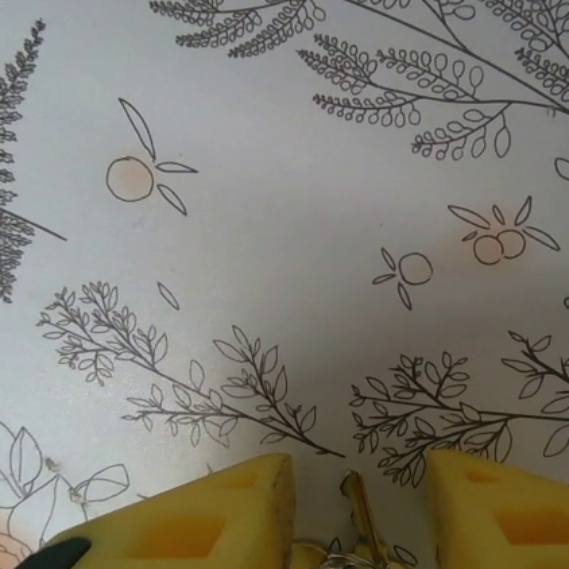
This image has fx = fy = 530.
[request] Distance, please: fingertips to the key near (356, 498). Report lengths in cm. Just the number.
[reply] 0.4
